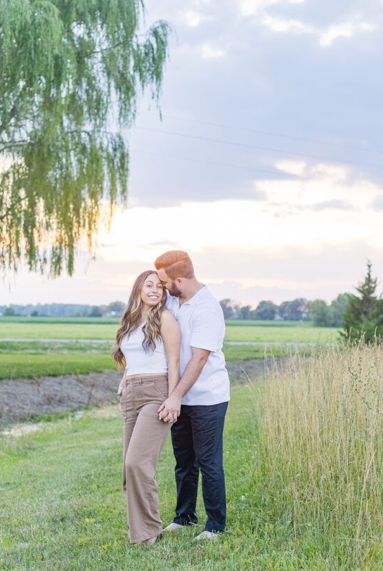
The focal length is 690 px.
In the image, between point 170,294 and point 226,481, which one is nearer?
point 170,294

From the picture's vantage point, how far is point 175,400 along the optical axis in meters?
4.83

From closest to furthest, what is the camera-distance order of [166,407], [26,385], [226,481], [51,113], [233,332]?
[166,407]
[226,481]
[51,113]
[26,385]
[233,332]

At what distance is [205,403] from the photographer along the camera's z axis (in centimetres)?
494

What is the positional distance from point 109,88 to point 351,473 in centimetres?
1057

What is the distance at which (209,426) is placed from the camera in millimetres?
4930

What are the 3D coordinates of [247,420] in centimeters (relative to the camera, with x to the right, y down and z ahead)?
(88, 215, 1108)

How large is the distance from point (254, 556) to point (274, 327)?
63.4 meters

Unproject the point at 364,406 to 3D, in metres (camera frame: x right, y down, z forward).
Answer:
(1.36, 0.96, 5.50)

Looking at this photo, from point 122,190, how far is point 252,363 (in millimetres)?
13818

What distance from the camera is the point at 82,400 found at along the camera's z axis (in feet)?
55.9

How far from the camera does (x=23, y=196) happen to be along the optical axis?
13235mm

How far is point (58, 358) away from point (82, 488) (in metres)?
17.2

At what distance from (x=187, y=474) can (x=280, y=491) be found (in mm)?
821

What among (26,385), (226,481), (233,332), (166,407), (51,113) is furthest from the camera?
(233,332)

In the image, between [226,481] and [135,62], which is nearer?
[226,481]

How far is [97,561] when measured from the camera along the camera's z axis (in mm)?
4745

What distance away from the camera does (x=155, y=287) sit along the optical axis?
5.03m

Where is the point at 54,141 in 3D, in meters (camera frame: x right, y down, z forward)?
(-2.63, -2.76, 13.11)

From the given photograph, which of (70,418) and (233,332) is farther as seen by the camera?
(233,332)

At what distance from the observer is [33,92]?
12485 millimetres

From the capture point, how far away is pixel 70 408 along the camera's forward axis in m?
16.1

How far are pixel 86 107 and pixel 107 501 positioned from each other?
30.7 ft
